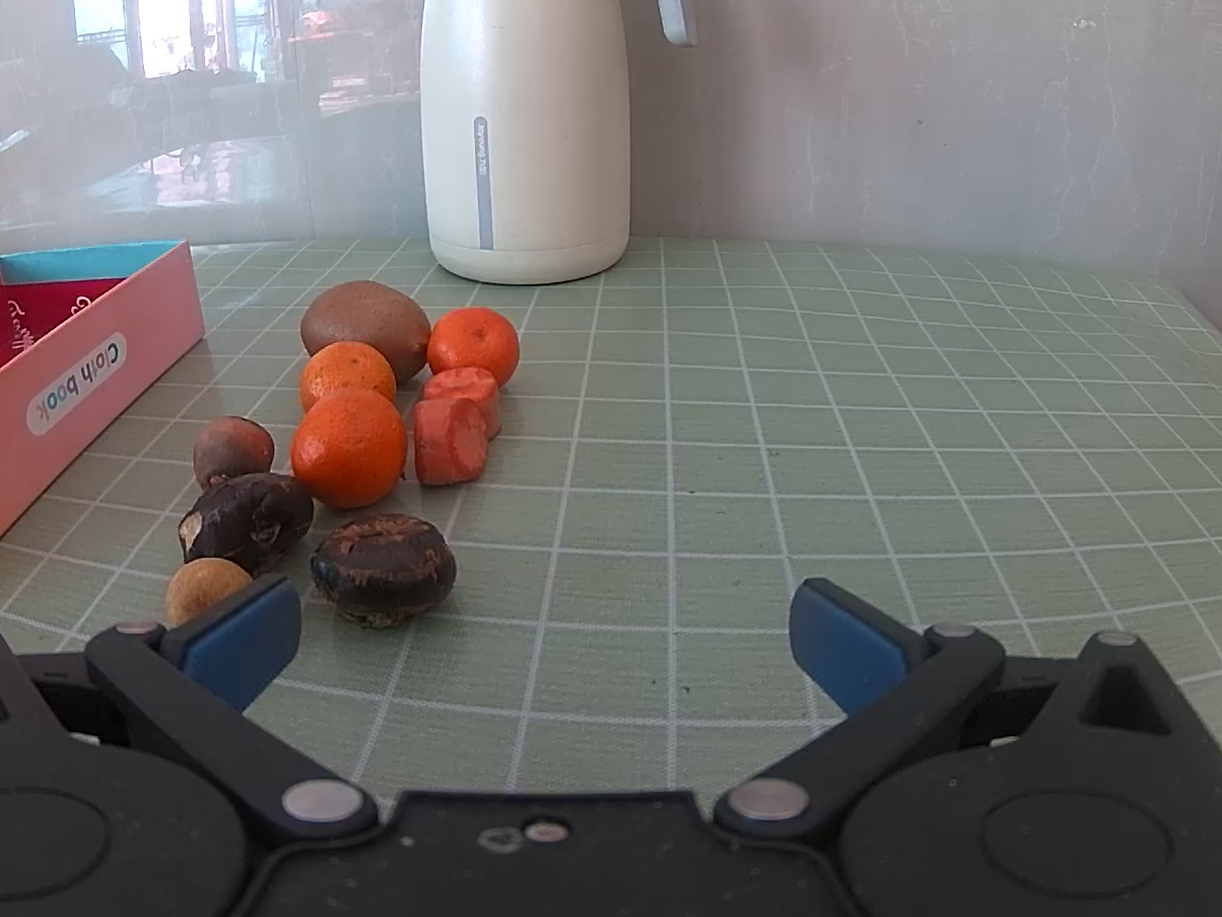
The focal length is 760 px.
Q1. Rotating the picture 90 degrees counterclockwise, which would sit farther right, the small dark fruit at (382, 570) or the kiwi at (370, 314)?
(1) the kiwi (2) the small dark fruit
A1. 2

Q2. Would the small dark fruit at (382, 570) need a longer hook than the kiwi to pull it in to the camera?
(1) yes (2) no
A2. 2

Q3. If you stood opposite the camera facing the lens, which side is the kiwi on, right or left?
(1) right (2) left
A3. 1

